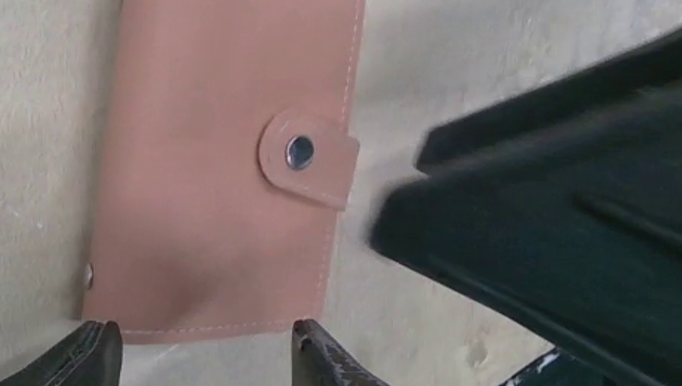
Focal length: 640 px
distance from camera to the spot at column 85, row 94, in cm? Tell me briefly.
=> The spot at column 85, row 94 sits about 15.8 centimeters away.
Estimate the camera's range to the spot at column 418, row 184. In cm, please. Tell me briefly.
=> The depth is 11.8 centimeters.
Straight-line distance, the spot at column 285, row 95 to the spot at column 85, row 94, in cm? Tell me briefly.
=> That's roughly 5.3 centimeters.
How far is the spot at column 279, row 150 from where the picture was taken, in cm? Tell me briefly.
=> Roughly 17.3 centimeters.
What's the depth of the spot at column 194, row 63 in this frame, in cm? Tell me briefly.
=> Roughly 15.5 centimeters from the viewpoint.
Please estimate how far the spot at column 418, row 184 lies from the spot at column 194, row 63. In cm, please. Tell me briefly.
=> Roughly 7.0 centimeters in a straight line.
